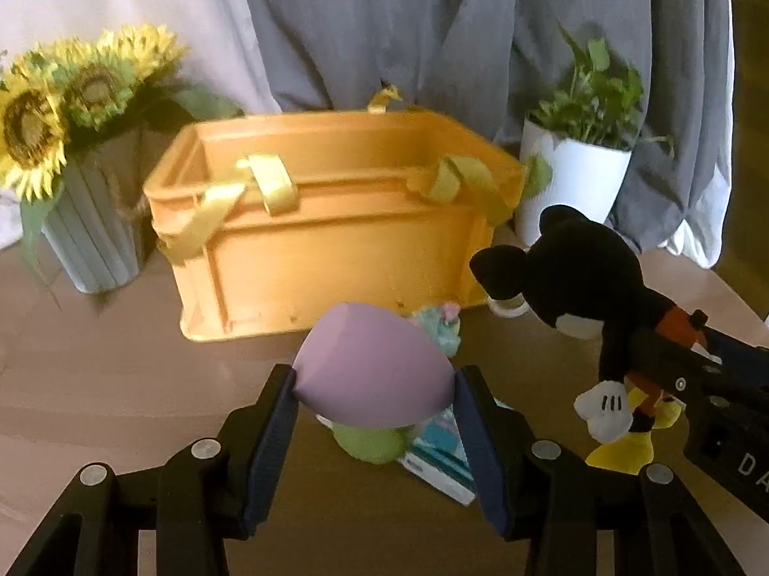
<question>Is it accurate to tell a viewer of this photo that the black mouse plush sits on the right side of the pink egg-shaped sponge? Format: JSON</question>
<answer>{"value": "yes"}</answer>
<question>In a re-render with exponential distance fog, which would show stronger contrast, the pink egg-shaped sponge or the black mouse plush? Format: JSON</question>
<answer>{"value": "the pink egg-shaped sponge"}</answer>
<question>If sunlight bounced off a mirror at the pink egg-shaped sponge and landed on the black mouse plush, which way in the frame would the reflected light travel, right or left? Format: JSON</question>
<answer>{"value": "right"}</answer>
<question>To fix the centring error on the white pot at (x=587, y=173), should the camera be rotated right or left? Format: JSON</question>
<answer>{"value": "right"}</answer>
